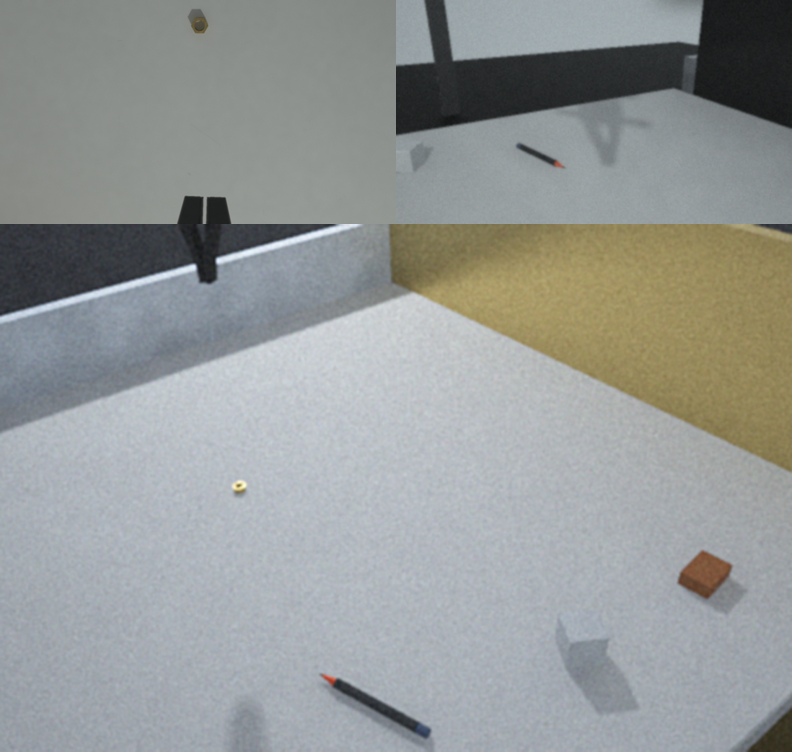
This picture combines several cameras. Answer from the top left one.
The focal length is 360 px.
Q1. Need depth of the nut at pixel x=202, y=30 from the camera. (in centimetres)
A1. 30.8 cm.

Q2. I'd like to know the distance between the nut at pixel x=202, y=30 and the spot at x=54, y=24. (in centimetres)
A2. 12.9 cm.

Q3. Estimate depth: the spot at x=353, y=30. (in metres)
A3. 0.313 m.

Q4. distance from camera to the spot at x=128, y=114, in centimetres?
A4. 34.5 cm.

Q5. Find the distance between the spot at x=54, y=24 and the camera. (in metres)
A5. 0.315 m.

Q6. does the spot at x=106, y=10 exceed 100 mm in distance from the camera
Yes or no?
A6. Yes.

